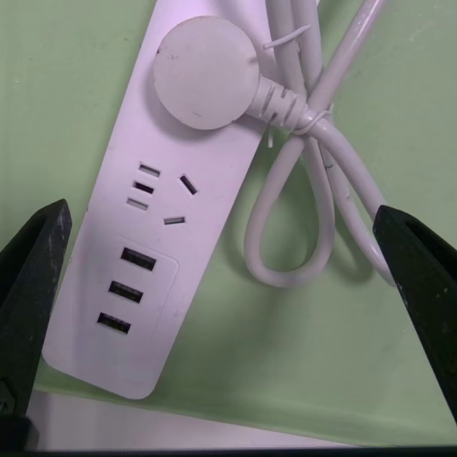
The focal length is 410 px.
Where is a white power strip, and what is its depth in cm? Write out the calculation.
Position in the image: (172, 173)
Edge pixels: (101, 168), (229, 211)
Apparent size = sqrt((229 - 101)^2 + (211 - 168)^2) = 135 px
Physical size ≈ 4.9 cm
Depth = focal length * physical size / apparent size = 410 * 4.9 / 135 = 14.9 cm
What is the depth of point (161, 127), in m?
0.142
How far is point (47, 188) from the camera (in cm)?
18.0
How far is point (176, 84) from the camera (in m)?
0.123
